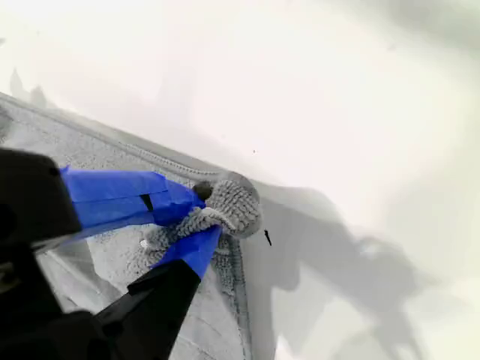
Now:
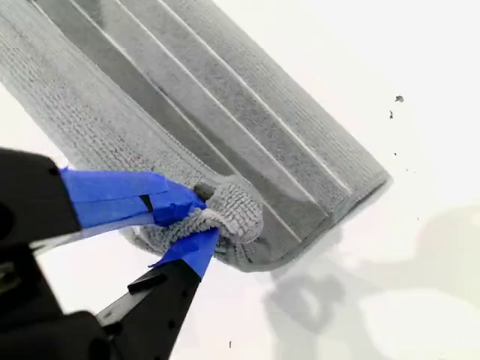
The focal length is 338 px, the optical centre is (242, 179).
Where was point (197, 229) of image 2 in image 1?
moved
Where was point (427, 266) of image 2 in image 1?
out of view
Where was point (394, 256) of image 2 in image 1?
out of view
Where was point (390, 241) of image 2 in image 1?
out of view
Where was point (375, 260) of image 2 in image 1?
out of view
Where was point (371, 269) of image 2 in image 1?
out of view
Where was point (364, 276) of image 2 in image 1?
out of view
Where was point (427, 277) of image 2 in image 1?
out of view
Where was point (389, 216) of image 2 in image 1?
out of view
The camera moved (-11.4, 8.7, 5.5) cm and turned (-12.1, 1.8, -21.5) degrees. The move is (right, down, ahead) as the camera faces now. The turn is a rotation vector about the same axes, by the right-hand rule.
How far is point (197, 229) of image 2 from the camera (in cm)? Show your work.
Same point in image 1: it moved, so can't triangulate
Estimated depth ≈ 13.1 cm
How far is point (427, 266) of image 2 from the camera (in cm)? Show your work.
Same point in image 1: out of view, so can't triangulate
Estimated depth ≈ 17.9 cm
